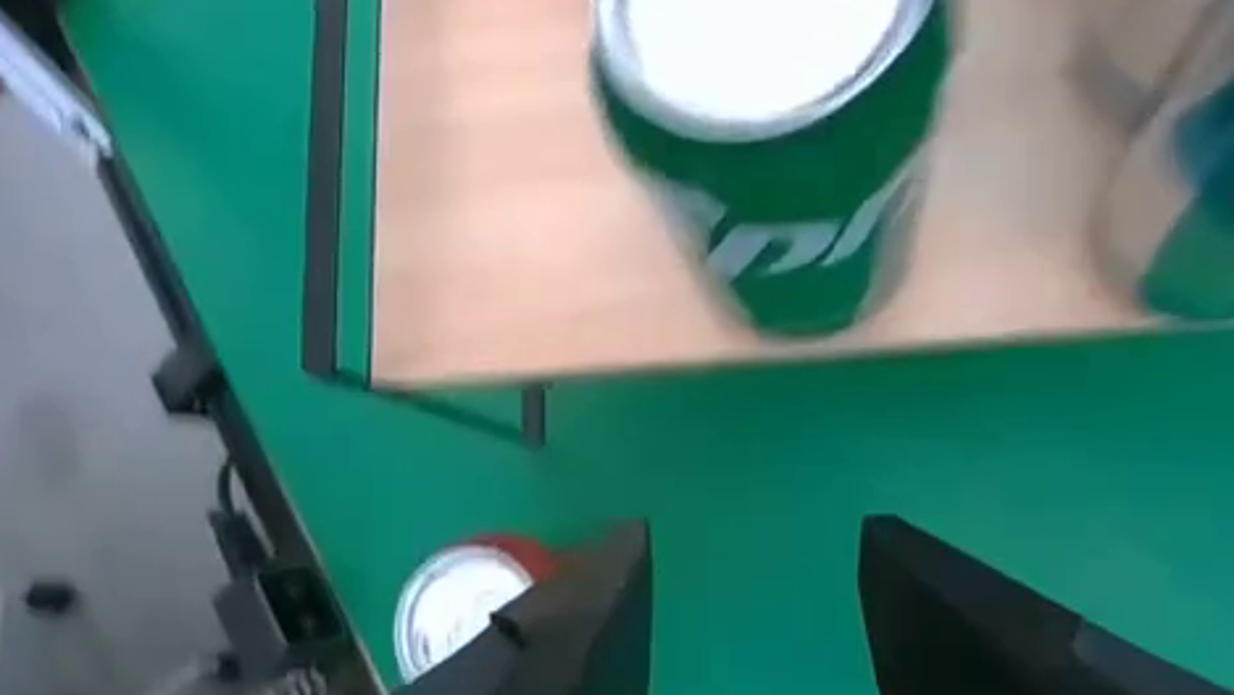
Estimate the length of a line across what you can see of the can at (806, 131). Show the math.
Real size: about 5.4 cm
Opposite edges: (611, 131), (930, 131)
Apparent size = 930 - 611 = 319 px
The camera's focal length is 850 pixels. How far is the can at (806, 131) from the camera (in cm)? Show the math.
Depth = focal length * real size / apparent size = 850 * 5.4 / 319 = 14.4 cm
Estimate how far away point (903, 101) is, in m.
0.14
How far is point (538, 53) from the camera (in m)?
0.29
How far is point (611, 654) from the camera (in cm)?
7.4
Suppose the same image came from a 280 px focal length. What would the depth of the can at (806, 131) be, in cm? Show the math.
Depth = focal length * real size / apparent size = 280 * 5.4 / 319 = 4.7 cm
